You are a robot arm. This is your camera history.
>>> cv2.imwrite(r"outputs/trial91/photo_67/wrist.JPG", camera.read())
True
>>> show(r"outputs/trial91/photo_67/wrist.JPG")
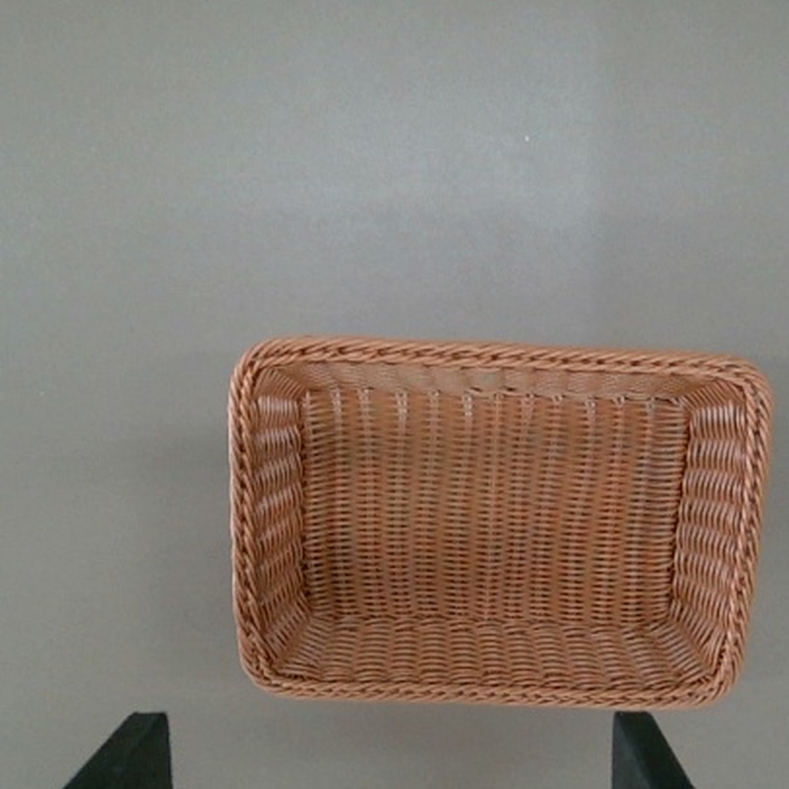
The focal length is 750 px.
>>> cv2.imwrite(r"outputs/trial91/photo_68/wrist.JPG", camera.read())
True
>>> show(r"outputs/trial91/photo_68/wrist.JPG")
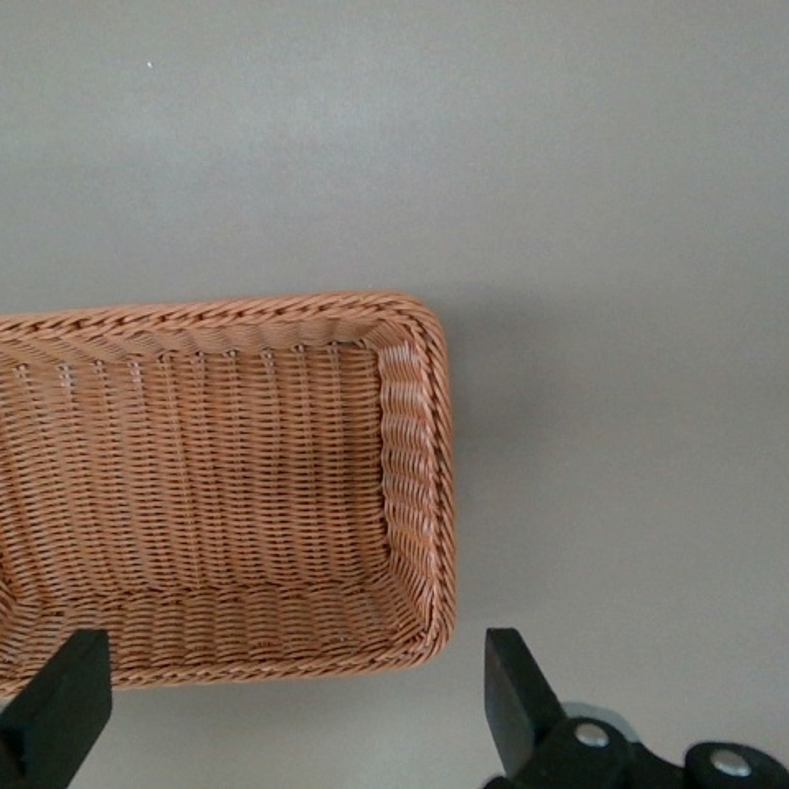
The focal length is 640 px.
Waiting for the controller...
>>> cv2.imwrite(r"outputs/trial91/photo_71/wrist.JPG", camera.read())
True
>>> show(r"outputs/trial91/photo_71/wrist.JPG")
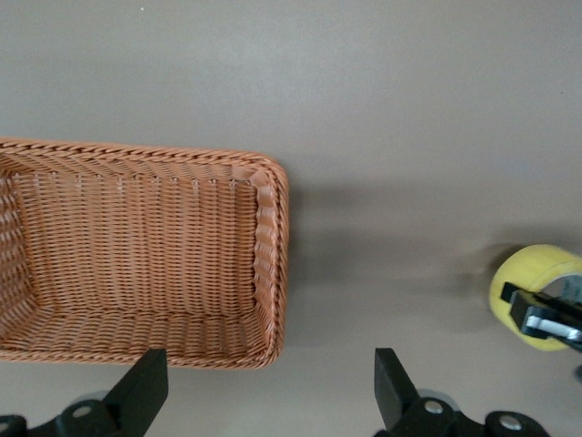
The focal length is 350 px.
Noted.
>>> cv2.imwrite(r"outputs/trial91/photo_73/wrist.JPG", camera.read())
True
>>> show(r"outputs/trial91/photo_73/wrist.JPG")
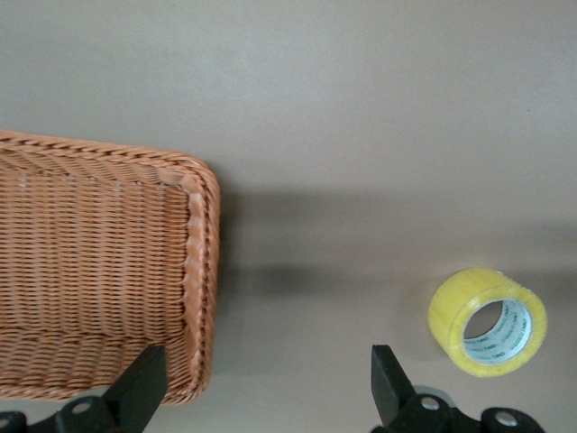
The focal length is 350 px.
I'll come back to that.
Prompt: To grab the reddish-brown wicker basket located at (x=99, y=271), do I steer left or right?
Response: Left

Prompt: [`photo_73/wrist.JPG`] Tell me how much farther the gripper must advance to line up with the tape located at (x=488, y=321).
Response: 25 cm

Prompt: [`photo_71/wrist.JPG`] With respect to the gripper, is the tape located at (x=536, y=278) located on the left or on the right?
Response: Right

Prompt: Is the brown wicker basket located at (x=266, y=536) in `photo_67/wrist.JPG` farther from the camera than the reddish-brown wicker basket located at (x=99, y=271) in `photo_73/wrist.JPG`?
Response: Yes

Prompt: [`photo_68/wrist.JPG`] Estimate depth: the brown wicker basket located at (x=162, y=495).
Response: 43 cm

